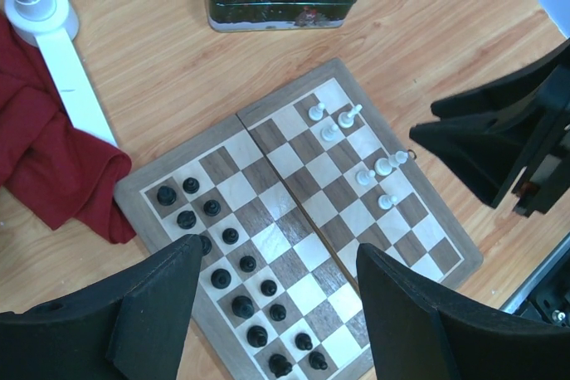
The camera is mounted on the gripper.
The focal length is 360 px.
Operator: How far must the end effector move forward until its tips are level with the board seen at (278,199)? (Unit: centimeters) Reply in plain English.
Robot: About 15.3 cm, forward only.
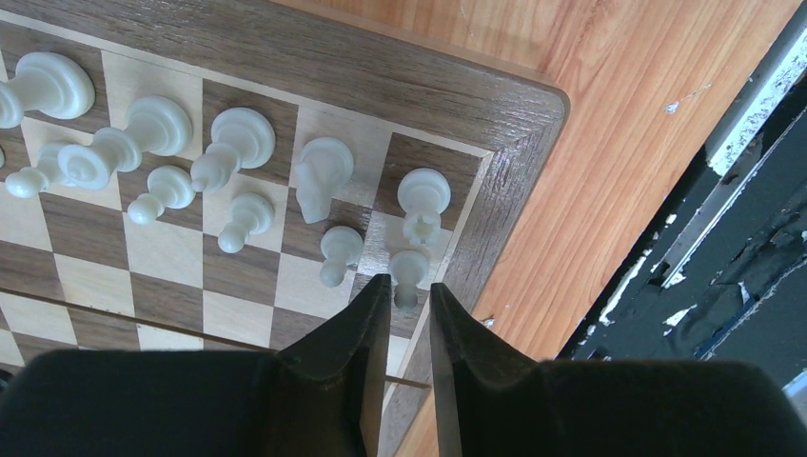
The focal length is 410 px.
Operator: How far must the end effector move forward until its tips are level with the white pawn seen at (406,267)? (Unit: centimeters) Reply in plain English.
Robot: About 0.7 cm, forward only.
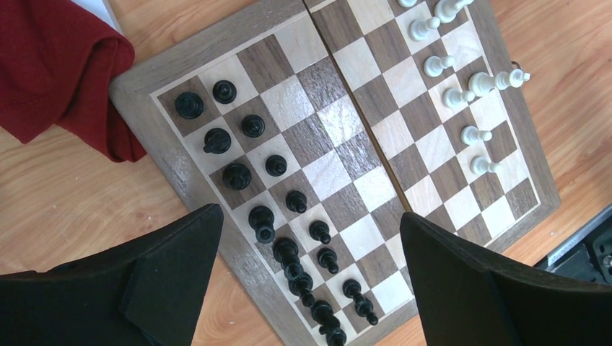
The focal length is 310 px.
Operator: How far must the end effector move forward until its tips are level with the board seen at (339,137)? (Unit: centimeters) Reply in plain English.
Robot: About 9.3 cm, forward only.
